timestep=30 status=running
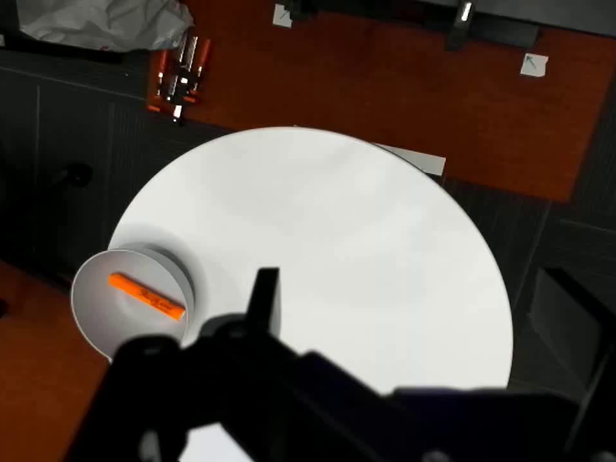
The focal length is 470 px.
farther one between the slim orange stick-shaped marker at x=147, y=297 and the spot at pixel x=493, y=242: the spot at pixel x=493, y=242
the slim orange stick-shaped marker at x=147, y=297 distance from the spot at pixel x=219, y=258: 12 cm
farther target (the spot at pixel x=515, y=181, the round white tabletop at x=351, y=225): the spot at pixel x=515, y=181
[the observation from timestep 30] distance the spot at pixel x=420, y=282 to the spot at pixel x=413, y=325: 6 cm
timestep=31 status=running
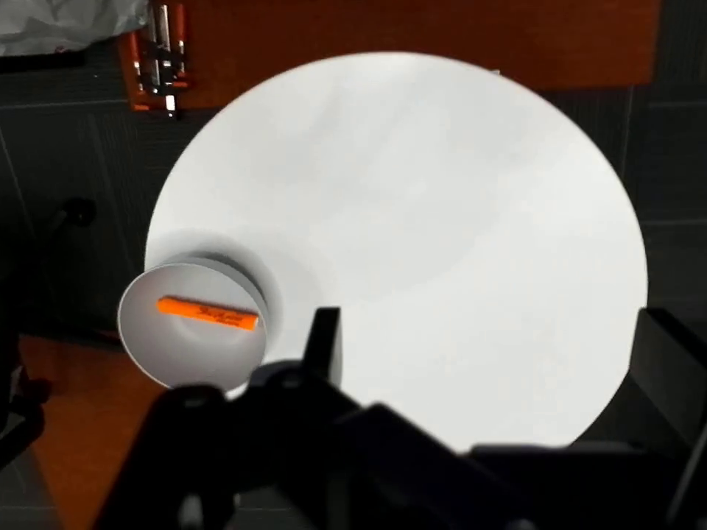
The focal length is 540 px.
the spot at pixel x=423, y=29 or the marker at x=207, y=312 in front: the marker at x=207, y=312
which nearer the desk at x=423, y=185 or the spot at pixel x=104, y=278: the desk at x=423, y=185
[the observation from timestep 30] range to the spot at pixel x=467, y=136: 135 cm
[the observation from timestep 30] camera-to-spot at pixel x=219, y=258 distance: 67 cm
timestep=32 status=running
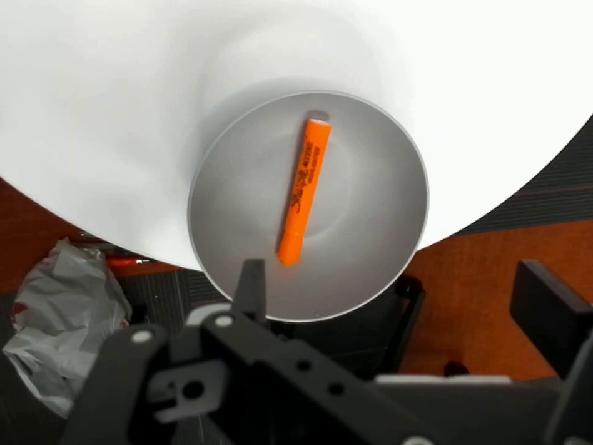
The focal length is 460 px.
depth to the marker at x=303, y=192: 35 cm
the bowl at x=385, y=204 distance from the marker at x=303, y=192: 7 cm
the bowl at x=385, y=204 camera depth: 37 cm
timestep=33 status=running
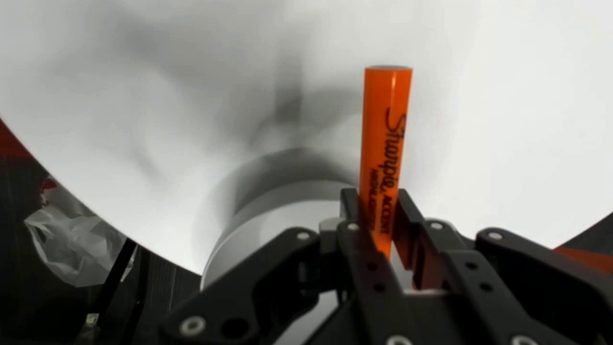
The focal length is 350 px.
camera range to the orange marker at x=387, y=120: 13 cm
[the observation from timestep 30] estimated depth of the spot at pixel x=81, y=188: 161 cm
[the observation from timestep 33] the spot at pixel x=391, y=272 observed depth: 10 cm
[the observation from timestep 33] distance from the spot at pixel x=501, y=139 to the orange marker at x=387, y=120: 21 cm
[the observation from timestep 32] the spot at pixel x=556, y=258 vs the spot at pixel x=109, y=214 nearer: the spot at pixel x=109, y=214
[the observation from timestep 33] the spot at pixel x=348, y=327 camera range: 8 cm
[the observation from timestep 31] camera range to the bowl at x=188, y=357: 69 cm
